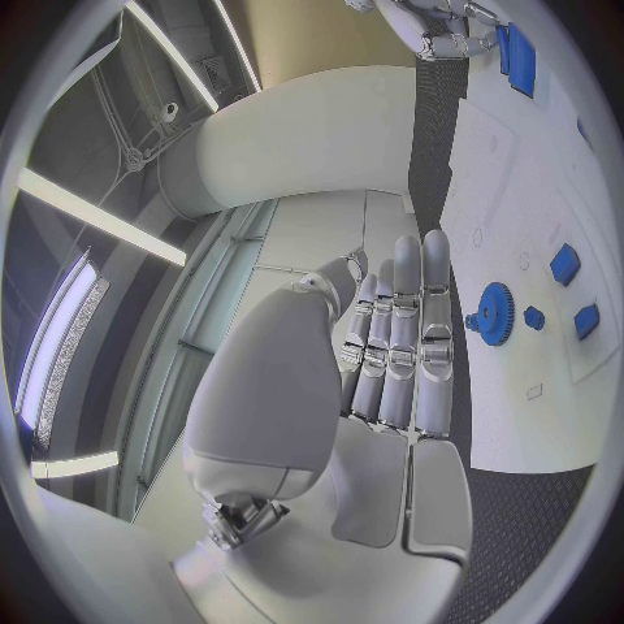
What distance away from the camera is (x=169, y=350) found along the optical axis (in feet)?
4.541

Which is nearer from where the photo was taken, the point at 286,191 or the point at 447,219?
the point at 447,219

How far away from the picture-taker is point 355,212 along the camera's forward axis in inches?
53.46

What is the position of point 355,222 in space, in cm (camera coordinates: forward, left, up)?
(131.2, -31.7, 57.5)

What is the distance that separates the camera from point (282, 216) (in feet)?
4.723

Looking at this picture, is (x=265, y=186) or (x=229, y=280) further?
(x=229, y=280)

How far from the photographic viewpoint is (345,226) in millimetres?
1309

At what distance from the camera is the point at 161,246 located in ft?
3.414

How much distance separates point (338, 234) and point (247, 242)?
1.122 metres

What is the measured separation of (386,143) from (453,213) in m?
0.932

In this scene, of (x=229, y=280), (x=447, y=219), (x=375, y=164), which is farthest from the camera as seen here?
(x=229, y=280)

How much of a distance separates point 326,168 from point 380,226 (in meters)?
0.542

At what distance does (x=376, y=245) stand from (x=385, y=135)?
1.989 ft

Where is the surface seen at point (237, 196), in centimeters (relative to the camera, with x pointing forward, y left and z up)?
(140.0, 71.7, 85.7)

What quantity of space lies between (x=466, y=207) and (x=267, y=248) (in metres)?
1.306

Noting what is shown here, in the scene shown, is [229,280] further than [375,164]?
Yes

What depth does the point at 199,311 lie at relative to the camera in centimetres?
158.6

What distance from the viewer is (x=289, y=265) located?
4.041 feet

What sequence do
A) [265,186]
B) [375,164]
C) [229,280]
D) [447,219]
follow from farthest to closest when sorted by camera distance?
[229,280] > [265,186] > [375,164] > [447,219]

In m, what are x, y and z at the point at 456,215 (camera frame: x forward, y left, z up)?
(0.248, -0.263, 0.146)

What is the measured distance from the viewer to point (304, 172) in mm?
1160

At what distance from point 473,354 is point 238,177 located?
5.477 ft

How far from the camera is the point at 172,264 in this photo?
4.746 feet
